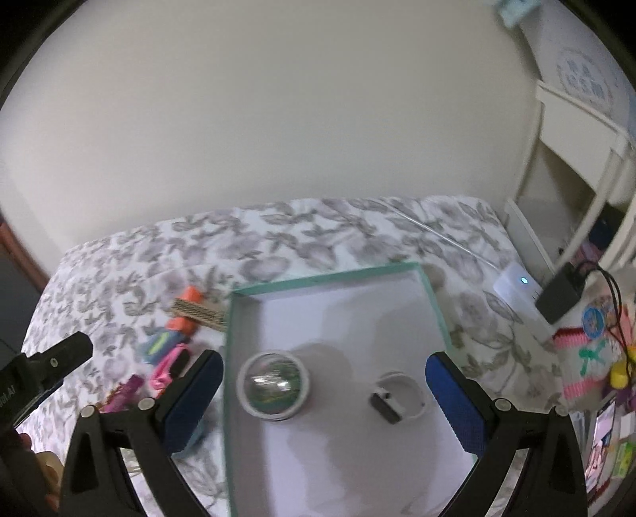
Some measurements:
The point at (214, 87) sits 27 cm from the camera.
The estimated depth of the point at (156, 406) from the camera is 6 cm.
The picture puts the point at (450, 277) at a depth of 29 cm.
